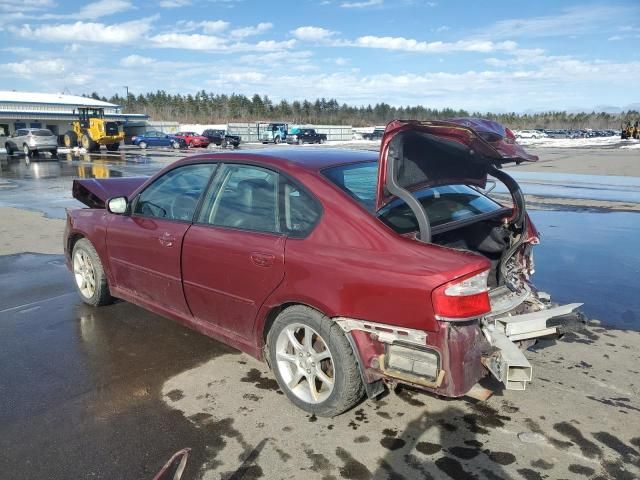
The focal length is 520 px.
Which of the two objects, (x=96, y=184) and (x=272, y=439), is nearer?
(x=272, y=439)

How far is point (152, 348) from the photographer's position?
4.10 metres

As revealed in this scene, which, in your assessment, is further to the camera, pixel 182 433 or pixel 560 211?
pixel 560 211

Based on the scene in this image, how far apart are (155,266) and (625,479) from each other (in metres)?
3.28

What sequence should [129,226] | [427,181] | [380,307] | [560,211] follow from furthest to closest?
1. [560,211]
2. [129,226]
3. [427,181]
4. [380,307]

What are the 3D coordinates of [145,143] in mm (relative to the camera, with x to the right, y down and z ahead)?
(-14861, -8218, 44000)

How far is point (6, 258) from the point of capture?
677 cm

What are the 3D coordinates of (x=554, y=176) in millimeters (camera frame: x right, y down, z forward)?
(7964, -2157, 17547)

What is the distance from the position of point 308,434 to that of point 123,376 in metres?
1.50

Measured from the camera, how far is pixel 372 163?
368cm

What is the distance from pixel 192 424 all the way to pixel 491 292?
79.7 inches

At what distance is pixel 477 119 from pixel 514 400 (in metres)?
1.82

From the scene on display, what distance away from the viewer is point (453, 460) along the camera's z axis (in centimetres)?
268

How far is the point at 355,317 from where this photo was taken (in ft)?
9.18

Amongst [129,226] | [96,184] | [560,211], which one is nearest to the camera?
[129,226]

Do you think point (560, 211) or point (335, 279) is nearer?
point (335, 279)

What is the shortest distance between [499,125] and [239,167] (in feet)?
5.87

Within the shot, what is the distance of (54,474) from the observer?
2607mm

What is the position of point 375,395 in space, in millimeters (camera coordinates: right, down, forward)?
(313, 878, 2918)

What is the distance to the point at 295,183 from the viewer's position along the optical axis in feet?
10.6

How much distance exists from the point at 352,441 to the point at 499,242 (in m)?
1.87

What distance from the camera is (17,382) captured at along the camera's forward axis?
140 inches

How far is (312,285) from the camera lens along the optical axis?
2.93 meters
